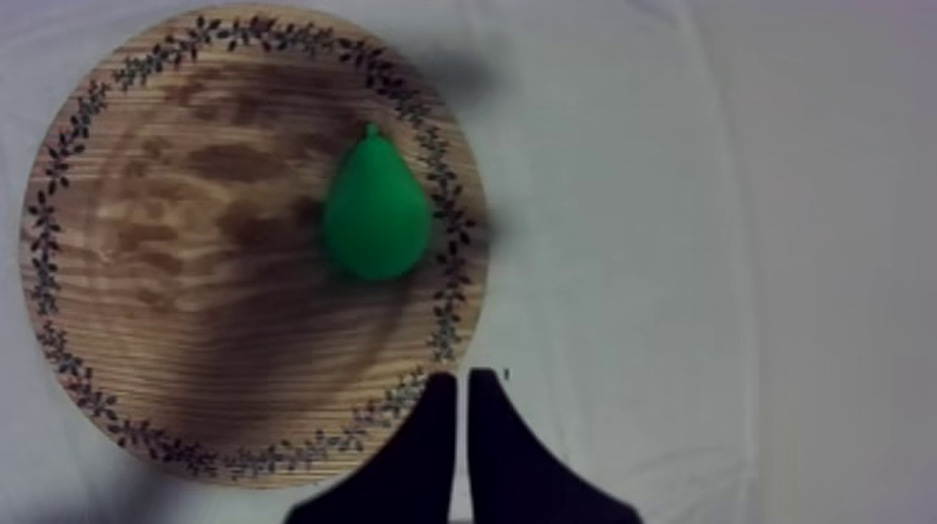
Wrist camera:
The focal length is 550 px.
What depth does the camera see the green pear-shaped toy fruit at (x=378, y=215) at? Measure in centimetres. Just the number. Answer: 28.0
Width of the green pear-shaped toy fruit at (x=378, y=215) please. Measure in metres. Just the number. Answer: 0.059
